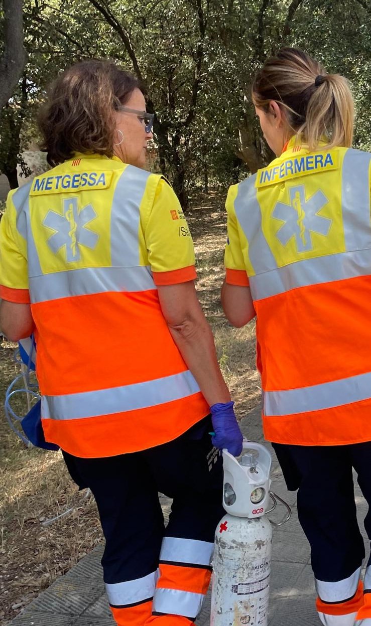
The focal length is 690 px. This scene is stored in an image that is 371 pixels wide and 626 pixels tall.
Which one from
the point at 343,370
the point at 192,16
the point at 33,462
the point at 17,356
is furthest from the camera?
the point at 192,16

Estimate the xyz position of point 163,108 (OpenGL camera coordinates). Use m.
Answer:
(-0.61, 5.70, -19.06)

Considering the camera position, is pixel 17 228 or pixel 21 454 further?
pixel 21 454

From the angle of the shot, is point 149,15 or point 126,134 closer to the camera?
point 126,134

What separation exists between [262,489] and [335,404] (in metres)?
0.36

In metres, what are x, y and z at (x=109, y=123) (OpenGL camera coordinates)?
(-0.23, 0.57, -2.05)

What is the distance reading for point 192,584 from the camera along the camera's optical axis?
2219 mm

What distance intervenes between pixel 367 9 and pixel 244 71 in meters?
2.53

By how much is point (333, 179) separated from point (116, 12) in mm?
14214

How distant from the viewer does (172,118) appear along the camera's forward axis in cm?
1919

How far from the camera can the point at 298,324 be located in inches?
79.7

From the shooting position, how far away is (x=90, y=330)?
2.04 m

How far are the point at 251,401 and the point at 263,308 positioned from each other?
338 centimetres

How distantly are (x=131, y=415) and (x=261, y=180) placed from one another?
815 mm

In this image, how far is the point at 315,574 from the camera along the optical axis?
225cm

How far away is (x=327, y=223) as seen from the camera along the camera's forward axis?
195cm

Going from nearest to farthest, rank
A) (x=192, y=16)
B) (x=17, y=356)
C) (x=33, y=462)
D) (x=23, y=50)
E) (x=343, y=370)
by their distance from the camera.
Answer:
(x=343, y=370)
(x=17, y=356)
(x=33, y=462)
(x=23, y=50)
(x=192, y=16)

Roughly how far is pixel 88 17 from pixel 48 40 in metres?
2.77

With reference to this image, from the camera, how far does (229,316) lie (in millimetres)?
2322

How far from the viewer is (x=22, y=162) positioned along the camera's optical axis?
885 inches

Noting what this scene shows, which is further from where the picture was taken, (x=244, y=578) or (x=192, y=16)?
(x=192, y=16)

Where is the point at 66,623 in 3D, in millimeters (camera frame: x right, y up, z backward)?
(-483, -1257, -2771)

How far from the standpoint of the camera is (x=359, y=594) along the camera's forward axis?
225 centimetres
